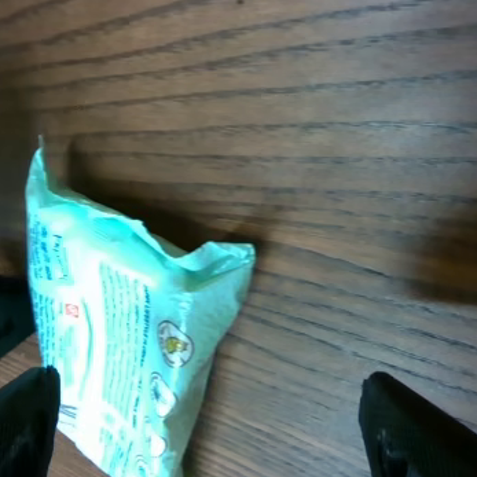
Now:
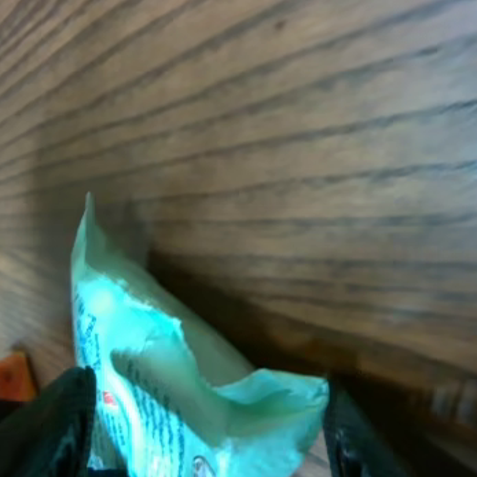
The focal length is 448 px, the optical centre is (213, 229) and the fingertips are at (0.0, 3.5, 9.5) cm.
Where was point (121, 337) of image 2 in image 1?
[87, 246]
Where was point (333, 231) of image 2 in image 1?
[267, 166]
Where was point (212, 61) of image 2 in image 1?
[178, 20]
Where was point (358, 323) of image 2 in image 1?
[280, 234]
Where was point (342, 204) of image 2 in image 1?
[277, 146]
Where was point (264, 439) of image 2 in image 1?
[213, 292]
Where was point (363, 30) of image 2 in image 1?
[304, 19]
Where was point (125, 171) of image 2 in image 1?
[83, 105]
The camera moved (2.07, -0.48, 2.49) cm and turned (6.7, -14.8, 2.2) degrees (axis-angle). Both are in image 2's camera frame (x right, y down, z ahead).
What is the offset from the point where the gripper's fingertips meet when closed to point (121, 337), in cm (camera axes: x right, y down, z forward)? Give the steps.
In image 1: (87, 246)
Lens distortion: small
With the camera's turn undone = (87, 246) rotated by (-6.7, 14.8, -2.2) degrees = (207, 300)
Parallax in x = 207 - 121 = 86 px
Pixels from centre = 207 - 213 = -6 px
Depth = (focal length × move right - pixels from centre × move ahead) / parallax = (448 × 2.07 - (-6) × 2.49) / 86 = (927.36 - (-14.94)) / 86 = 942.3 / 86 = 11.0 cm
Right of the camera = (x - centre x) × depth / focal length = (121 - 213) × 11.0 / 448 = -2.3 cm
Down from the camera = (y - centre y) × depth / focal length = (337 - 229) × 11.0 / 448 = 2.7 cm
Offset = (right, down, depth) - fingertips = (-2.3, 2.7, 11.0) - (0.0, 3.5, 9.5) = (-2.3, -0.8, 1.5) cm
Between the fingers? no
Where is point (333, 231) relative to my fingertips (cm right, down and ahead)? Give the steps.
In image 1: (267, 166)
Lens distortion: small
With the camera's turn undone = (267, 166) rotated by (-6.7, 14.8, -2.2) degrees = (388, 212)
Parallax in x = 388 - 333 = 55 px
Pixels from centre = 388 - 213 = 175 px
Depth = (focal length × move right - pixels from centre × move ahead) / parallax = (448 × 2.07 - 175 × 2.49) / 55 = (927.36 - 435.75) / 55 = 491.61 / 55 = 8.9 cm
Right of the camera = (x - centre x) × depth / focal length = (333 - 213) × 8.9 / 448 = 2.4 cm
Down from the camera = (y - centre y) × depth / focal length = (231 - 229) × 8.9 / 448 = 0.0 cm
Offset = (right, down, depth) - fingertips = (2.4, 0.0, 8.9) - (0.0, 3.5, 9.5) = (2.4, -3.5, -0.6) cm
Between the fingers? no
